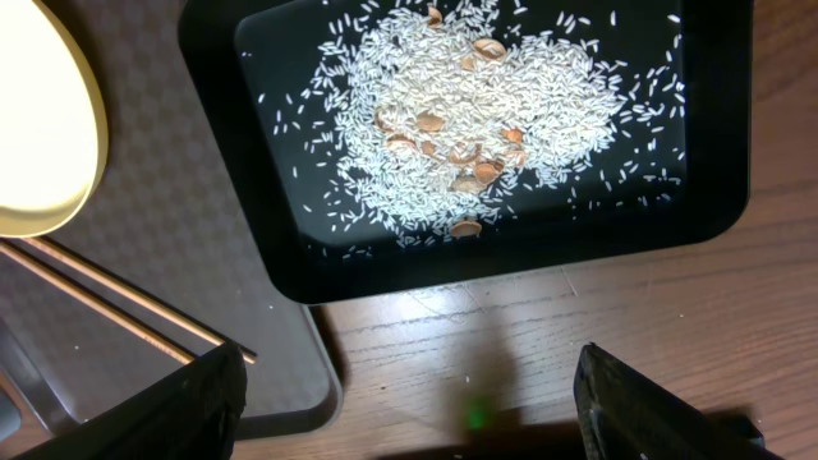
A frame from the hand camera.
fingertip approach distance the yellow plate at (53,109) - 0.218 meters
tool tip to the black tray at (274,30) - 0.229 meters
